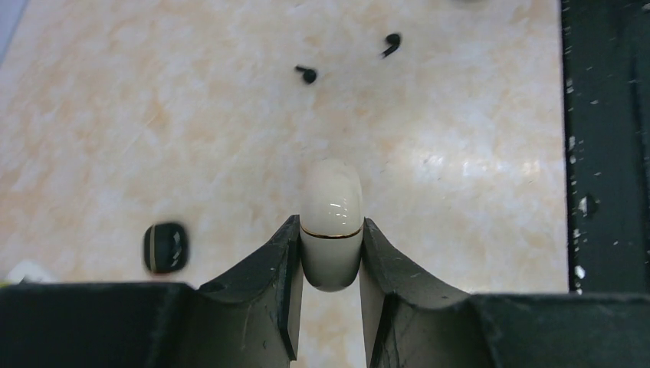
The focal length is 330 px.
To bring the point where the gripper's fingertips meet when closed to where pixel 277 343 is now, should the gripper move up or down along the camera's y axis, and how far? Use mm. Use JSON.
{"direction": "down", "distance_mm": 18}

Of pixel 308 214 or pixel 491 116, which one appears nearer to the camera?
pixel 308 214

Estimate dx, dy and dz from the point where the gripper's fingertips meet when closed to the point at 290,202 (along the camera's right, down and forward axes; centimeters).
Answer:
(-4.2, 0.0, 19.8)

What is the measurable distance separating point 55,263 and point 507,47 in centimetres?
55.4

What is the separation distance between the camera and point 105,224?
0.367 metres

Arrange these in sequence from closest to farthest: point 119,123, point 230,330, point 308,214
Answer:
1. point 230,330
2. point 308,214
3. point 119,123

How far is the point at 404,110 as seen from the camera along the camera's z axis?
35.9cm

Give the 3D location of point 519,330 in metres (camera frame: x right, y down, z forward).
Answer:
(0.018, 0.014, 0.031)

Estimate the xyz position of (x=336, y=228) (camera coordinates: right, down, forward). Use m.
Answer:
(0.002, 0.014, 0.109)

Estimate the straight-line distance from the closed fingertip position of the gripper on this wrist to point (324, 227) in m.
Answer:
0.041

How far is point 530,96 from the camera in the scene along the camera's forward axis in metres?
0.346

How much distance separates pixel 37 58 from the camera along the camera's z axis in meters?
0.444

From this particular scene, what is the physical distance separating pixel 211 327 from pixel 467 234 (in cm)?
31.2

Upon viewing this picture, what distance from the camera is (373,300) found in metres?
0.078

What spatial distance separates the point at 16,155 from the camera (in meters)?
0.407

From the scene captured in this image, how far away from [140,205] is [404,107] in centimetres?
31.2

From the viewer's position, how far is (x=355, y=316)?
311mm

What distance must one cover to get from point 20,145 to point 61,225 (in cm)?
13.1

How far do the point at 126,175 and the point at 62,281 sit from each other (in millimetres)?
131

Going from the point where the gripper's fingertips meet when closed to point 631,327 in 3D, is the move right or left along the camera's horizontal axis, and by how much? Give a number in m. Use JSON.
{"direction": "right", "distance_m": 0.028}

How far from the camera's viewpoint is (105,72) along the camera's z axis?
0.423 m

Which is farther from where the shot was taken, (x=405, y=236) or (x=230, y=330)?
(x=405, y=236)

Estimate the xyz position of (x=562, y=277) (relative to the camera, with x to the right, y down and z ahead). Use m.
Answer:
(0.211, 0.086, 0.298)

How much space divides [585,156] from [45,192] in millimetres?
593

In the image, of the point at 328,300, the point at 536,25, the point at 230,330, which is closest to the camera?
the point at 230,330

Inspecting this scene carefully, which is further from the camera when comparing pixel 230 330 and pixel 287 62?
pixel 287 62

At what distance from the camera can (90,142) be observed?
39.8 cm
